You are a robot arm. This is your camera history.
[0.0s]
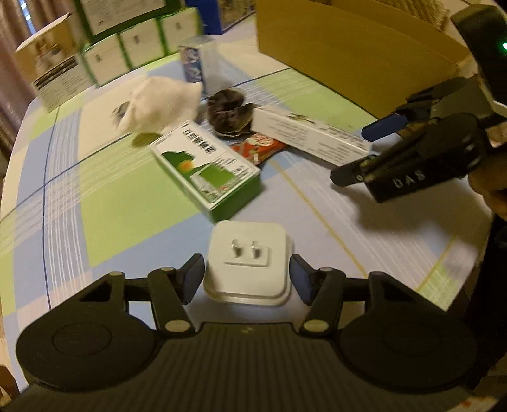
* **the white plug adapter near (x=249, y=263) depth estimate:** 152 mm
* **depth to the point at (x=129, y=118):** 242 mm
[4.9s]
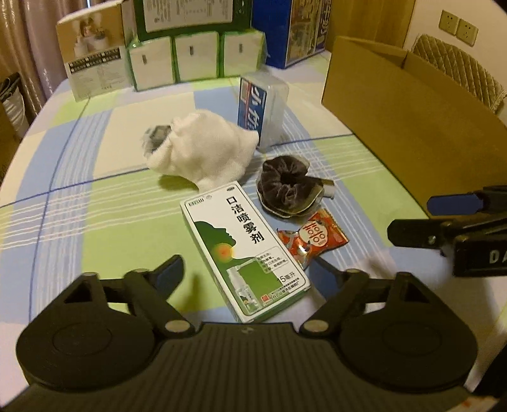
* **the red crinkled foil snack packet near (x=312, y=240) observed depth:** 196 mm
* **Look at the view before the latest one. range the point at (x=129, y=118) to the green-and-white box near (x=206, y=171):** 130 mm
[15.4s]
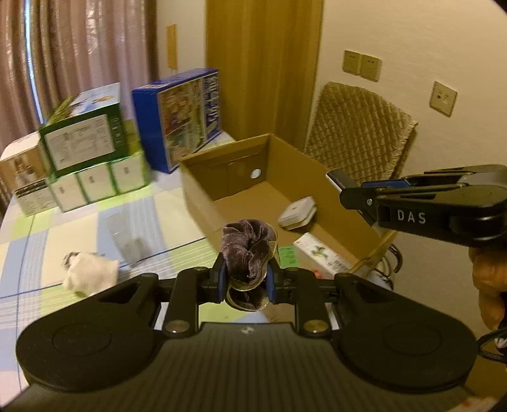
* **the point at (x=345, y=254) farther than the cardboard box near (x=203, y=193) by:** 76 mm
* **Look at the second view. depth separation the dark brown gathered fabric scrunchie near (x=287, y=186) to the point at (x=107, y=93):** 169 mm
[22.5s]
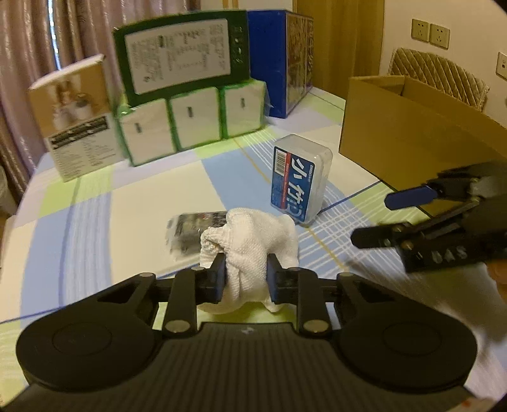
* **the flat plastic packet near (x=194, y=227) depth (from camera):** 230 mm
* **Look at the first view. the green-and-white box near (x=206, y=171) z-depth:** 207 mm
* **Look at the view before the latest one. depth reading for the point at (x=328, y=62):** 833 mm
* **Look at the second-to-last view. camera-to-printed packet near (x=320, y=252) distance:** 393 mm
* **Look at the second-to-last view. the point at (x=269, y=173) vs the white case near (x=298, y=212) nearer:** the white case near (x=298, y=212)
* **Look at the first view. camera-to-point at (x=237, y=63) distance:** 377 mm
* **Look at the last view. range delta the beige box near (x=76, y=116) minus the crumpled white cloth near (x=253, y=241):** 148 mm
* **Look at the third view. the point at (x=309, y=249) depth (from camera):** 399 mm
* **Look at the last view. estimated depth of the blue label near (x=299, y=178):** 225 mm
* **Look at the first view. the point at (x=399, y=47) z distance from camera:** 179 mm
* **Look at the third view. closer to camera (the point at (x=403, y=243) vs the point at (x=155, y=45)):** the point at (x=403, y=243)
